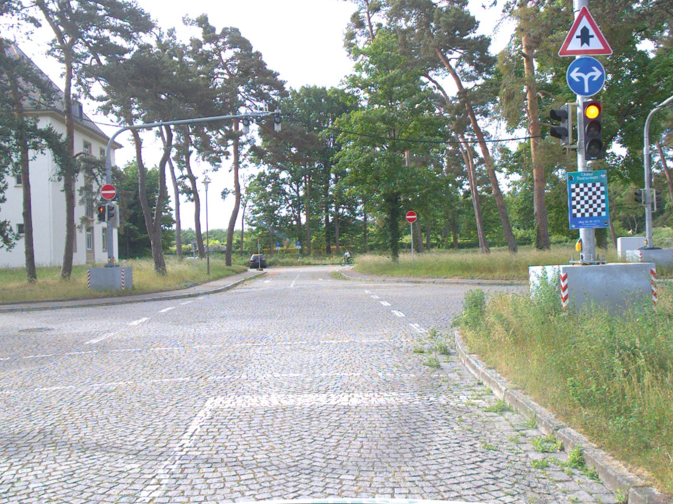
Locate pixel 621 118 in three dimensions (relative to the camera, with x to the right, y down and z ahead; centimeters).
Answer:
(1718, -768, 4114)

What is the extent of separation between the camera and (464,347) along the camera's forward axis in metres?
9.69

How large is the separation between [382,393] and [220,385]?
6.34 feet

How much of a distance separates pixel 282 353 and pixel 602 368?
5.02 metres

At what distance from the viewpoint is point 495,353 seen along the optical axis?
8.54 meters

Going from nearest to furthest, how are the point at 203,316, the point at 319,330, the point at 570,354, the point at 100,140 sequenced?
the point at 570,354 < the point at 319,330 < the point at 203,316 < the point at 100,140

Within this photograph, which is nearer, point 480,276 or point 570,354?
point 570,354

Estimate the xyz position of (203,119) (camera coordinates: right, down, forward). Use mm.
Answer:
(-6391, -6085, 32580)

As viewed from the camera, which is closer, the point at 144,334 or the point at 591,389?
the point at 591,389

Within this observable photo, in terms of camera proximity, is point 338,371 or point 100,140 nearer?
point 338,371

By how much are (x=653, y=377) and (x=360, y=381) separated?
330 centimetres

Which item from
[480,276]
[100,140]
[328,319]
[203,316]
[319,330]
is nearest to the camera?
[319,330]

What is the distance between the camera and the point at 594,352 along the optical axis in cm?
661

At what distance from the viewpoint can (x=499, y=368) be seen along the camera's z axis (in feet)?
26.3

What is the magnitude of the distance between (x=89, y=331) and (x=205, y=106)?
1926cm

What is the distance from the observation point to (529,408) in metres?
6.39

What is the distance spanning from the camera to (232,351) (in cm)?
1055

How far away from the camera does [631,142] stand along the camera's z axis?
40017mm

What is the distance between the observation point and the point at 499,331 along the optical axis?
9038 millimetres

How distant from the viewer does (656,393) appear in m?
5.51

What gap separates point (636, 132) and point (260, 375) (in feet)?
121

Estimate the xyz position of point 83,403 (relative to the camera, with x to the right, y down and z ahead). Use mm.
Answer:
(-2735, 1568, 7320)

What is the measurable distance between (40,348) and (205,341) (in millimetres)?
3050
